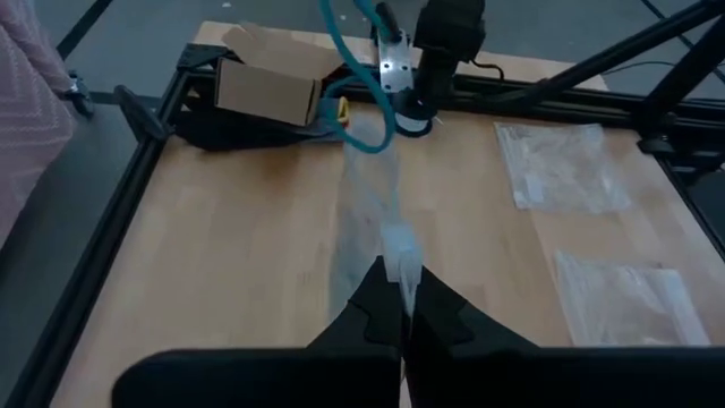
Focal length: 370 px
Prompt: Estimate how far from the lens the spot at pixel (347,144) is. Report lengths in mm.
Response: Around 500 mm.

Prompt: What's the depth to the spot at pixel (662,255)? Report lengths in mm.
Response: It's 456 mm away.

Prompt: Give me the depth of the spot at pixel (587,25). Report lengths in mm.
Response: About 2465 mm.

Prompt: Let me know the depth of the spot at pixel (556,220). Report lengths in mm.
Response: I'd say 469 mm.

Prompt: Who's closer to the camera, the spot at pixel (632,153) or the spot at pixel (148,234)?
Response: Should be the spot at pixel (148,234).

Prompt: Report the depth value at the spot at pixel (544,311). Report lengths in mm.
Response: Depth: 392 mm.

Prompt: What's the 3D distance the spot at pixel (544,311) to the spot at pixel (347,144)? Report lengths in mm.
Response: They're about 313 mm apart.

